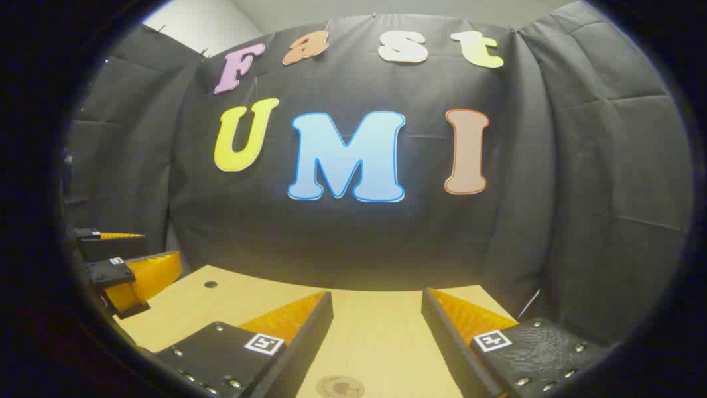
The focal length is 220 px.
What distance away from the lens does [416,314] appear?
1.729 feet

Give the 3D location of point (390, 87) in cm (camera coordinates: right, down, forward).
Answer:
(11.7, -44.2, 64.0)

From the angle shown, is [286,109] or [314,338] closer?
[314,338]

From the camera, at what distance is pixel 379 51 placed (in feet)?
2.132

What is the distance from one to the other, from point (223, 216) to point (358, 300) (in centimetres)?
59.9

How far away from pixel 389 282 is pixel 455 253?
0.830ft

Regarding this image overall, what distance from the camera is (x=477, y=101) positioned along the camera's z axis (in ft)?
1.933

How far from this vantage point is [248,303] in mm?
548

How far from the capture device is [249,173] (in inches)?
27.54

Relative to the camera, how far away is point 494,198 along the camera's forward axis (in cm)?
59.8

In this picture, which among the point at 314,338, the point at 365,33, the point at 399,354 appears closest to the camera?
the point at 314,338

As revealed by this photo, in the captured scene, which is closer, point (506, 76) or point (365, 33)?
point (506, 76)

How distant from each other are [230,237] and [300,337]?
0.779 meters

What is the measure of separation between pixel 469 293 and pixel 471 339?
68.4 centimetres

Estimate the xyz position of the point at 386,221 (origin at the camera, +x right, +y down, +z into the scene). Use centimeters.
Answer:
(10.1, 8.1, 64.8)

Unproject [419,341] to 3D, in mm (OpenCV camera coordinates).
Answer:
(148, 403, 397)

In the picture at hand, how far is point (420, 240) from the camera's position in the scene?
0.644 meters

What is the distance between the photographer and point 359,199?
2.118 ft

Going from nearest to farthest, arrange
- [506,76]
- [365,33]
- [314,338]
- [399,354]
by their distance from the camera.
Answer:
[314,338]
[399,354]
[506,76]
[365,33]

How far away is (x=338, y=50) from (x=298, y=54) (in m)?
0.191

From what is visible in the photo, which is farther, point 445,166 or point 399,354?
point 445,166

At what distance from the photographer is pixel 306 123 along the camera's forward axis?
66.8 cm

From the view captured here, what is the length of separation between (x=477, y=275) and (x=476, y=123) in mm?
611
